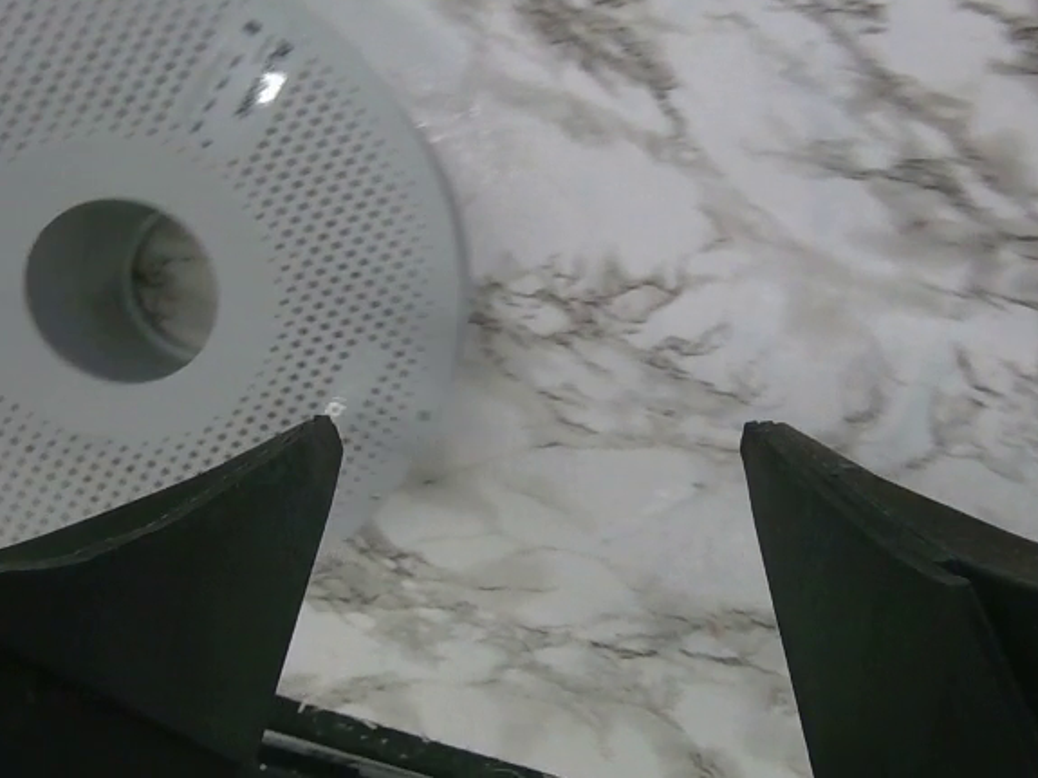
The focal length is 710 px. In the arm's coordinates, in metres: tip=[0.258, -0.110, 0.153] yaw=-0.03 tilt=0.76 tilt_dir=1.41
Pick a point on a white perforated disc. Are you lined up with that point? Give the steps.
White perforated disc: at (174, 275)
Going straight down, the gripper lands at: (517, 356)
Offset right in the image ≈ -0.131 m
Offset up in the image ≈ 0.034 m
Image right, in the arm's axes = (cos(yaw), sin(yaw)) = (cos(-0.03), sin(-0.03)) = (1.000, -0.030)
Image up, in the arm's axes = (-sin(yaw), cos(yaw)) = (0.030, 1.000)
Move = offset right · image right + offset up · image up = -0.131 · (1.000, -0.030) + 0.034 · (0.030, 1.000) = (-0.130, 0.038) m
Target = tip + move = (0.258, -0.110) + (-0.130, 0.038) = (0.128, -0.072) m
Length of the move = √((-0.130)² + 0.038²) = 0.135 m
Lined up (within 0.02 m)? 0.135 ≥ 0.02, so no
